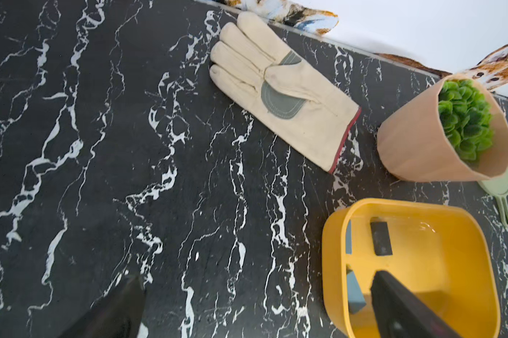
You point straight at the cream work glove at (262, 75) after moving 0.2 centimeters to the right and 1.5 centimeters up.
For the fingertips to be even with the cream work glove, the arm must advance 31.0 centimeters.
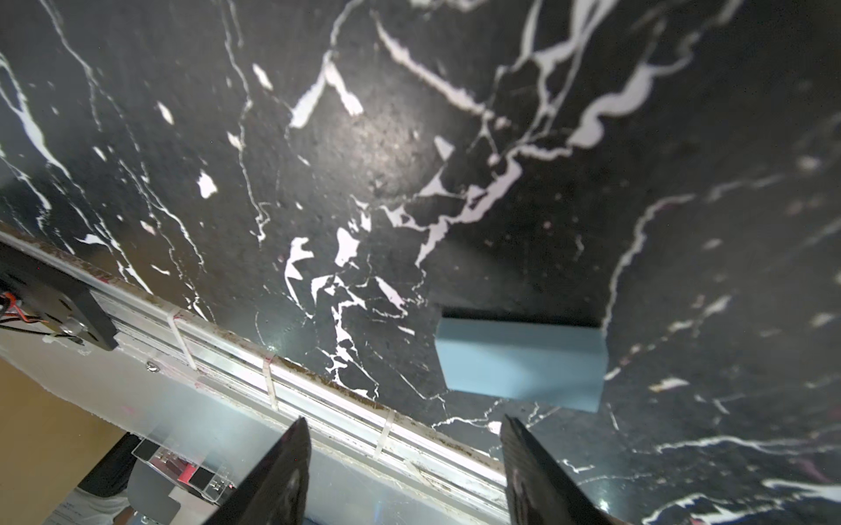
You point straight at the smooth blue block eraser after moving 3.5 centimeters to the right and 3.1 centimeters up.
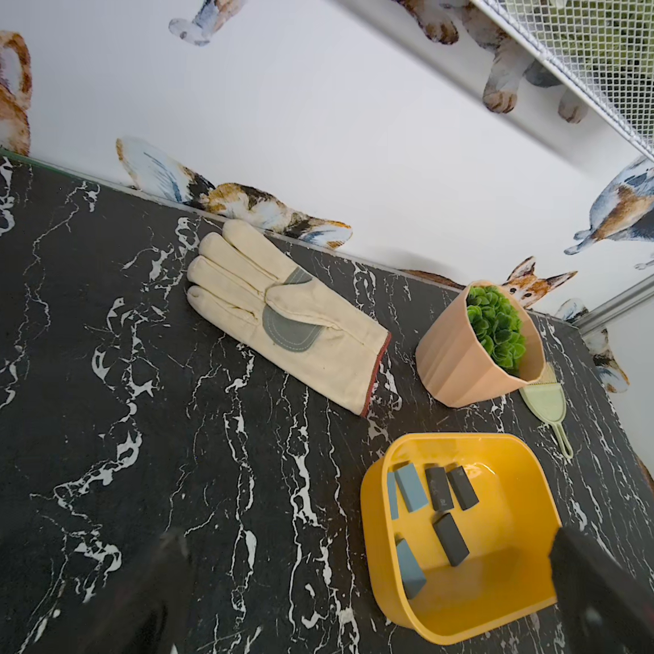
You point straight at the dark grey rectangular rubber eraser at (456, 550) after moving 8.9 centimeters to the right and 29.5 centimeters down.
